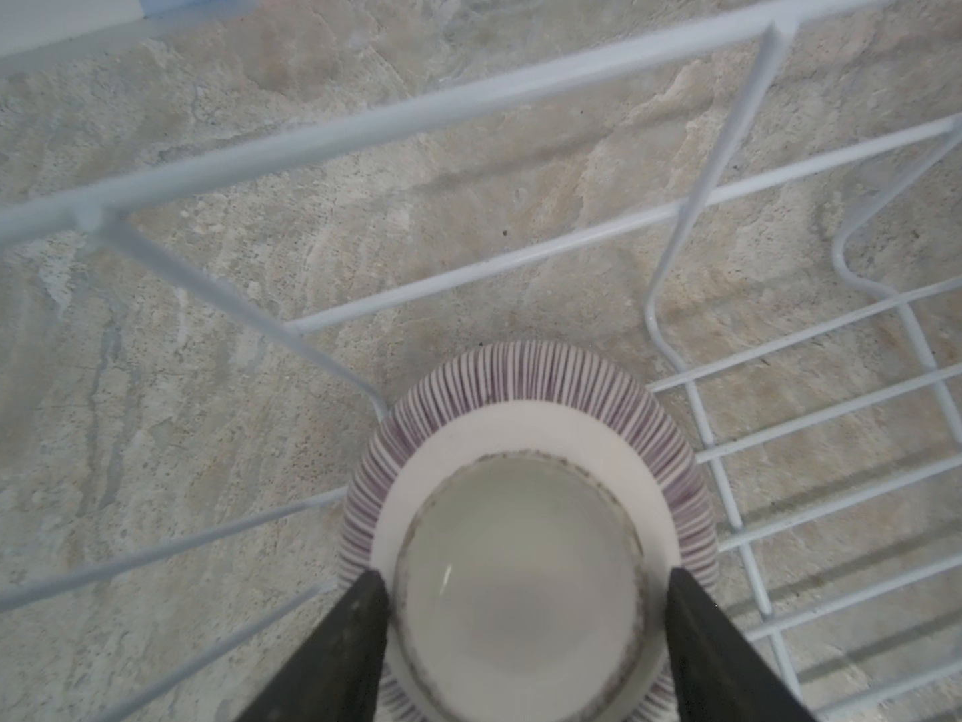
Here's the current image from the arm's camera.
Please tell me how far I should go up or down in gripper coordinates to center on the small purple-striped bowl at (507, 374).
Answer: up: 33 mm
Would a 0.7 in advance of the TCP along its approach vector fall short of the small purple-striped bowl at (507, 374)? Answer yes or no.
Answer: yes
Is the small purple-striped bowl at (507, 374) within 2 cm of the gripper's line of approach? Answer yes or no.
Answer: no
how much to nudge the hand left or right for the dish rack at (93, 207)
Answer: left: 62 mm
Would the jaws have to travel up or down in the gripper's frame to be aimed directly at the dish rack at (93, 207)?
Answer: up
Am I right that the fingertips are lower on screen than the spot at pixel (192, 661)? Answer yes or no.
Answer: no
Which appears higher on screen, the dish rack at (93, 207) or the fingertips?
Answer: the dish rack at (93, 207)
